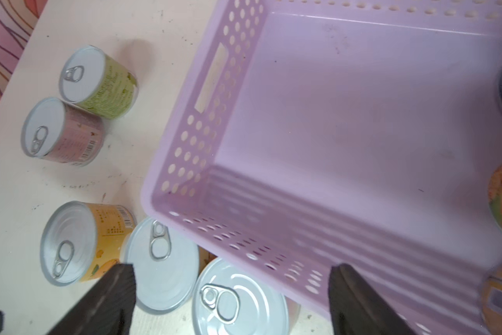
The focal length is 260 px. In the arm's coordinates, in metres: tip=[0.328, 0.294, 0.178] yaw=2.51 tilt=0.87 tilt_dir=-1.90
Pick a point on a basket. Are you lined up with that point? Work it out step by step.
Basket: at (338, 138)
Where the gripper would land if lowered vertically: (297, 253)
Error right in the picture ≈ 0.048 m
Error up in the picture ≈ 0.101 m
Picture right, in the arm's axes = (cos(yaw), sin(yaw)) = (cos(2.51), sin(2.51)) = (-0.807, 0.590)
Picture up, in the arm's axes = (-sin(yaw), cos(yaw)) = (-0.590, -0.807)
Move = error right · picture right + error up · picture up = 0.048 · (-0.807, 0.590) + 0.101 · (-0.590, -0.807) = (-0.098, -0.053) m
Target = tip + move = (0.328, 0.294) + (-0.098, -0.053) = (0.230, 0.241) m
Distance to move = √((-0.098)² + (-0.053)²) = 0.111 m
Lined up (within 0.02 m)? 0.111 ≥ 0.02, so no
